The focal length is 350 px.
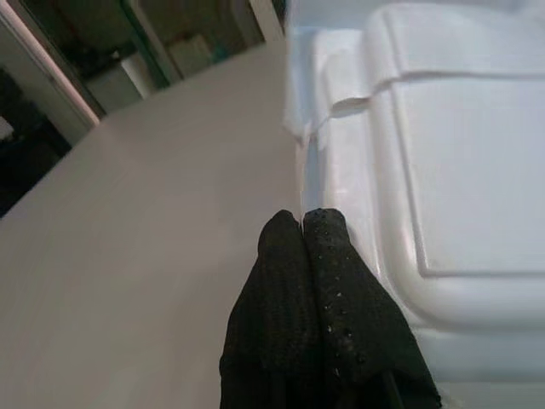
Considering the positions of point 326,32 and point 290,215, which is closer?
point 290,215

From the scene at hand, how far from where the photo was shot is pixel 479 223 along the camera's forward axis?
78 millimetres

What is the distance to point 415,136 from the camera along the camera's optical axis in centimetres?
9.3

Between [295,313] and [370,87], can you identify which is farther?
[370,87]

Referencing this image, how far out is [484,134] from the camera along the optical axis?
9.0 centimetres

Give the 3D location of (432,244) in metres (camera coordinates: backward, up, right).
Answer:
(-0.077, -0.009, 0.035)

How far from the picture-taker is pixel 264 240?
0.080m

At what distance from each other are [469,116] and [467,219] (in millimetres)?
33

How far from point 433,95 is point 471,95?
10 mm

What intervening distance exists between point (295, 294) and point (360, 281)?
0.042ft

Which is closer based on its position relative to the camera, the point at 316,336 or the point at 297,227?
the point at 316,336

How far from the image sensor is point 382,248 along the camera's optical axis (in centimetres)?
8.5

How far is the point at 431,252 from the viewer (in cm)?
7.6

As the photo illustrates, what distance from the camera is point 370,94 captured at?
0.108 m

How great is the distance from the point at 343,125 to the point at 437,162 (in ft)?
0.103

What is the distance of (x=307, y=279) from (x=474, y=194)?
47mm

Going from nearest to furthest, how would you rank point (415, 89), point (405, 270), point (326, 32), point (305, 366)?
point (305, 366)
point (405, 270)
point (415, 89)
point (326, 32)

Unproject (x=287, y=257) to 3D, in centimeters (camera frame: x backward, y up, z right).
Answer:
(-7.1, -1.1, 0.3)

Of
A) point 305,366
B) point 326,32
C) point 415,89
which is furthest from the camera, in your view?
point 326,32

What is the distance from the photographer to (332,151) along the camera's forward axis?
0.105 metres

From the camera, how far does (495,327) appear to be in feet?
0.233

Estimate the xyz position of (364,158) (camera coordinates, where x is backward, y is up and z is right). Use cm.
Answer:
(-10.0, 1.4, 2.6)
